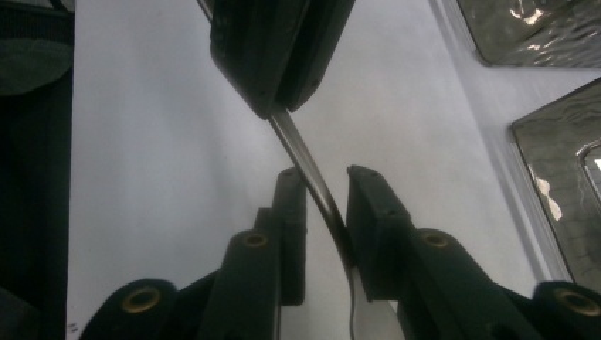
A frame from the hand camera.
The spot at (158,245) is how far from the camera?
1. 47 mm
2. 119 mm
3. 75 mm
2
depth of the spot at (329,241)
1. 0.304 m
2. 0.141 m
2
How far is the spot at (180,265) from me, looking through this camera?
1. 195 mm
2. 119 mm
2
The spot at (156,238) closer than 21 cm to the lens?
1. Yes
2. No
1
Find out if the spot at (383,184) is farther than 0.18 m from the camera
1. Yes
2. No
2
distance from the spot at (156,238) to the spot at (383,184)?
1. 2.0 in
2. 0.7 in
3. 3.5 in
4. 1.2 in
3
